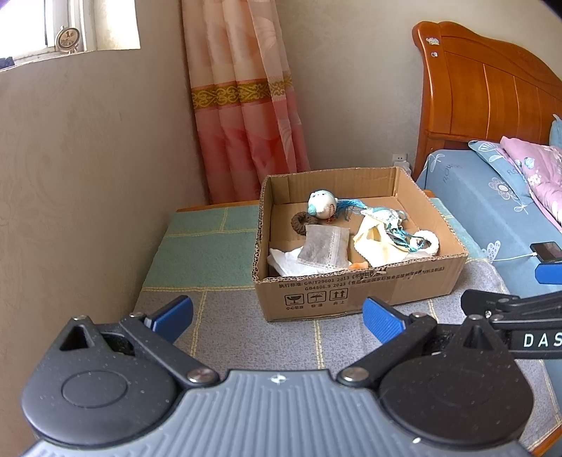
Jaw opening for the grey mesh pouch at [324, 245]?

60 mm

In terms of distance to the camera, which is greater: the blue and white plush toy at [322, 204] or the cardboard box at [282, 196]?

the cardboard box

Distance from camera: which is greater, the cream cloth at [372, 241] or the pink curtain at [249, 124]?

the pink curtain

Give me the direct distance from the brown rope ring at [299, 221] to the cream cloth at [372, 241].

135 mm

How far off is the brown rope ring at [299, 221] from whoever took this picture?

424 mm

